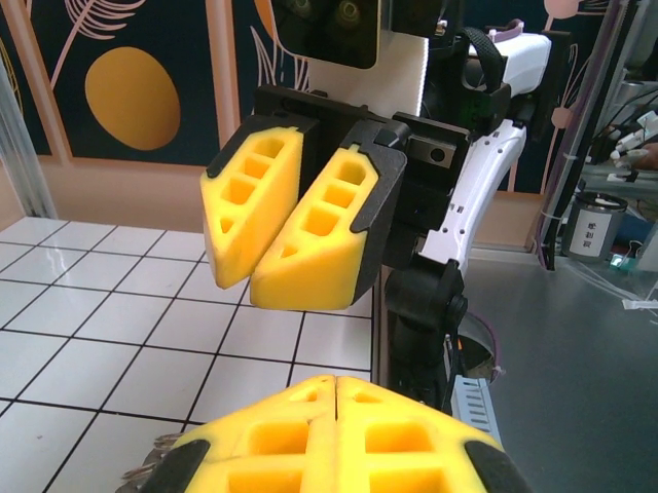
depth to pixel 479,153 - 45.3 centimetres
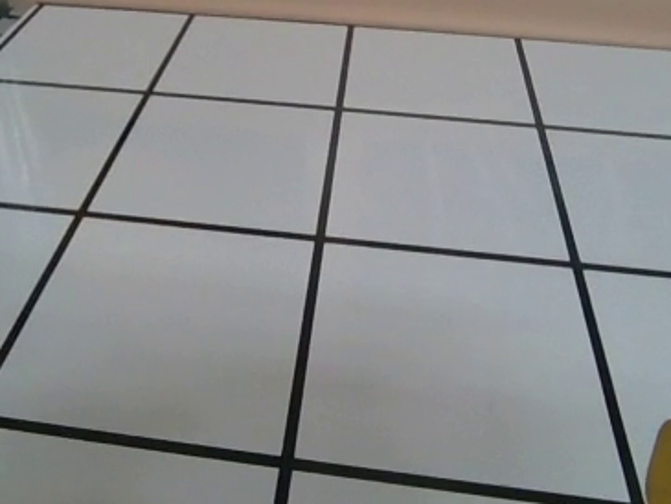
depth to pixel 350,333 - 25.6 centimetres
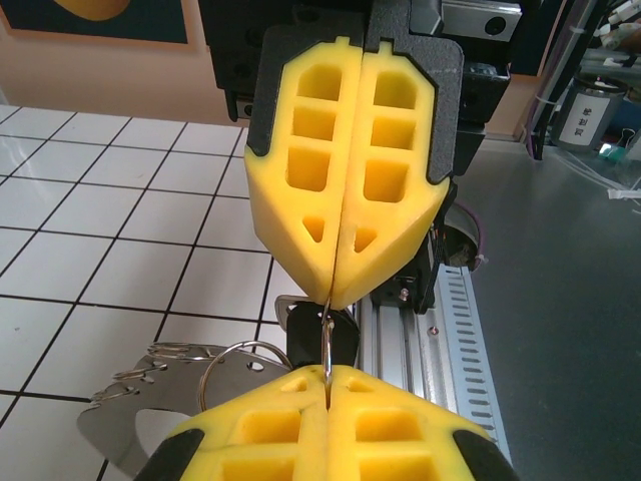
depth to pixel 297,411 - 7.1 centimetres
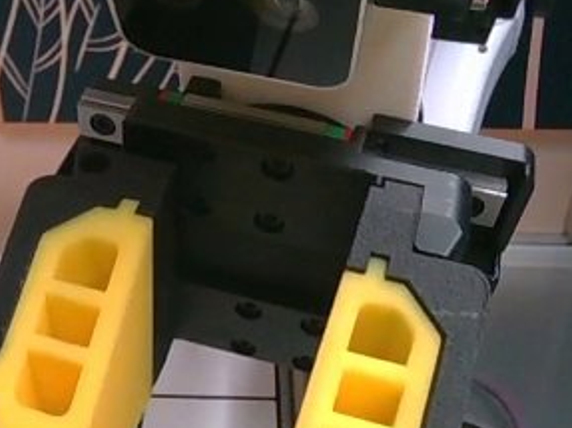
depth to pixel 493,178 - 16.5 centimetres
